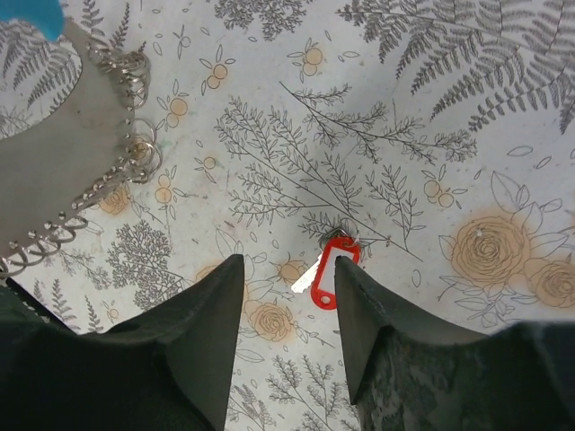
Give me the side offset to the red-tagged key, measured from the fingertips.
right 31 millimeters

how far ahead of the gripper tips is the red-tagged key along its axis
45 millimeters

